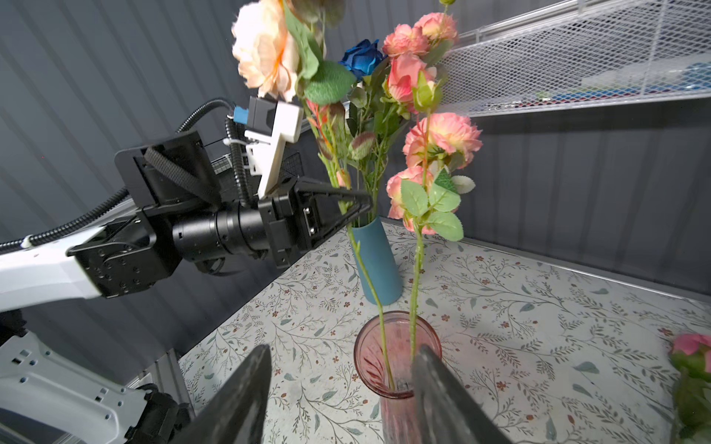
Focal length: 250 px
Q1. Suppose a toss meant for the cream flower located at (261, 49) hit the pink rose located at (443, 134) instead. Did it go wide to the left or right of the target, as seen by the camera?
A1. right

Q2. Which sideways nudge to the cream flower located at (261, 49) is the risky one with the pink rose located at (443, 134) nearby, left or right from the camera's view?
A2. right

